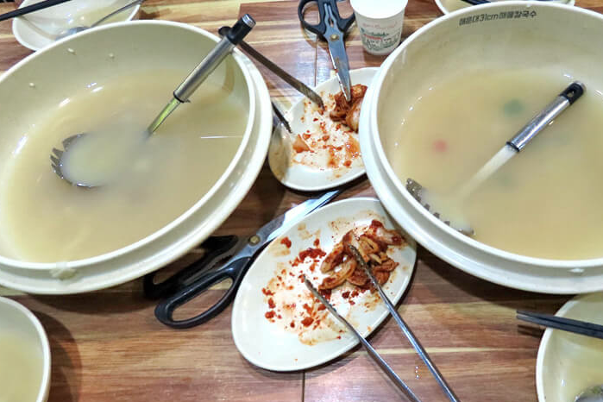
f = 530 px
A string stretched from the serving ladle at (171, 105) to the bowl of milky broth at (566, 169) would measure 37 cm.
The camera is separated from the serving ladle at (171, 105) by 51 cm.
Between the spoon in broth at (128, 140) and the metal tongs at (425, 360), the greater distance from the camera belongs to the spoon in broth.
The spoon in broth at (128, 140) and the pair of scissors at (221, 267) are 17 cm apart.
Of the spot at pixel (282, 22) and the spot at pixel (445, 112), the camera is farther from the spot at pixel (282, 22).
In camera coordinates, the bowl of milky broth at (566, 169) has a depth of 47 cm.
